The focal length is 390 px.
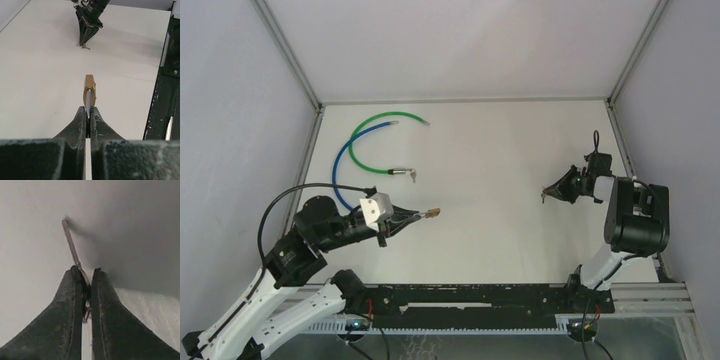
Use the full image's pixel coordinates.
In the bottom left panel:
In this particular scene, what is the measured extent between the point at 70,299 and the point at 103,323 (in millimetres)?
19

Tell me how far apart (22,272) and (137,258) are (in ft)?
0.27

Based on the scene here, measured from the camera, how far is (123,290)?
0.15m

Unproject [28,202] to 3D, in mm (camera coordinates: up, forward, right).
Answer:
(29, 163, -27)

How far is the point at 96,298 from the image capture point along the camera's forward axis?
111mm

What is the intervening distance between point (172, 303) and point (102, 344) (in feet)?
0.20

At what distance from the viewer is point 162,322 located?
14.3 cm

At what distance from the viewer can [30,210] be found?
0.540 ft

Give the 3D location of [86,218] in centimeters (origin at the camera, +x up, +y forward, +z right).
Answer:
(1.9, 14.3, -0.1)

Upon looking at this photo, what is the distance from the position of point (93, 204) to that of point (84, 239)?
18 millimetres

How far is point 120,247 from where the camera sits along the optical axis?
0.456 feet

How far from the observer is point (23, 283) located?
8.03 inches

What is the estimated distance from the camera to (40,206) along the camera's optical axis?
15.8 centimetres

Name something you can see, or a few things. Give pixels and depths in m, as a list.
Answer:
- thin metal key (71, 243): 0.154 m

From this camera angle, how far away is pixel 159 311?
144mm
